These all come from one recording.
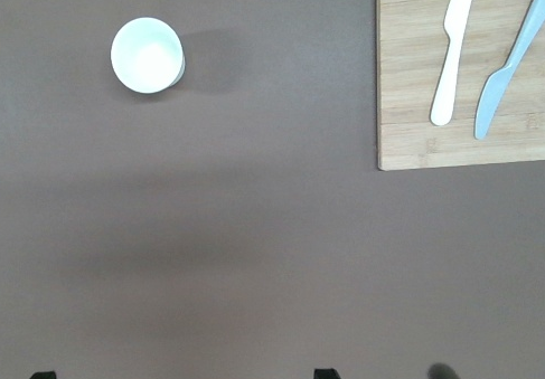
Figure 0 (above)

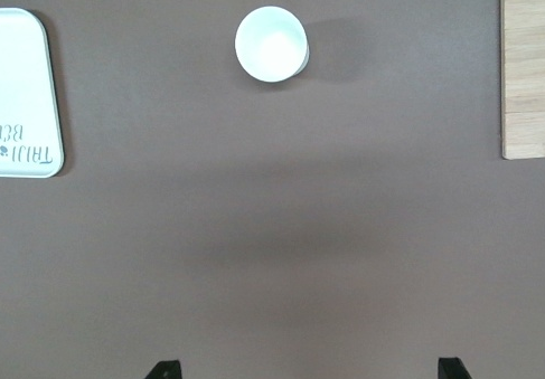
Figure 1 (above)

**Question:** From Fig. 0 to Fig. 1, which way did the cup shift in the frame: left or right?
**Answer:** Right.

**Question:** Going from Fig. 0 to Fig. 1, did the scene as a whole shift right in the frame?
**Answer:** Yes.

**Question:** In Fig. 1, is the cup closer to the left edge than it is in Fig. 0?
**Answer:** No.

